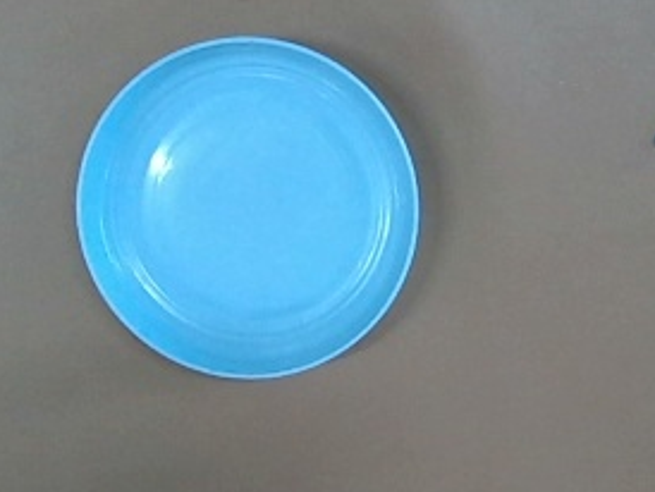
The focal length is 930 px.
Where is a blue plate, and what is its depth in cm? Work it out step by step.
Position in the image: (249, 211)
Edges: (126, 86), (369, 329)
Size in the image = sqrt((369 - 126)^2 + (329 - 86)^2) = 344 px
True size: about 19.8 cm
Distance = focal length * true size / size in the image = 930 * 19.8 / 344 = 53.5 cm
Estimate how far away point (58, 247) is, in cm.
56.2
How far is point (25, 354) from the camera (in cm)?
57.0
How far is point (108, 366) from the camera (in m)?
0.569
